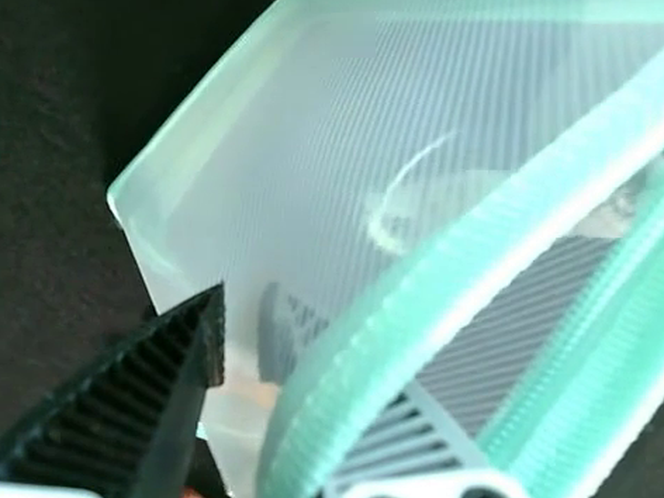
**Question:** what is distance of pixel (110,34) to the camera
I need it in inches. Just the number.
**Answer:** 9.2

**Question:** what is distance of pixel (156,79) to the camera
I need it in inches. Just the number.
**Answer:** 9.6

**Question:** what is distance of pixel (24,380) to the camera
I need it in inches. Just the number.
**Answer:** 10.1

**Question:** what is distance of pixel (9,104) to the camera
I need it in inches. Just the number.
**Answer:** 9.0

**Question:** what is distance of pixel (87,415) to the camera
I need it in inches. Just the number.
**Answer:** 3.6

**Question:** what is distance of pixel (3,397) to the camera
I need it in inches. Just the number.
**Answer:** 10.0

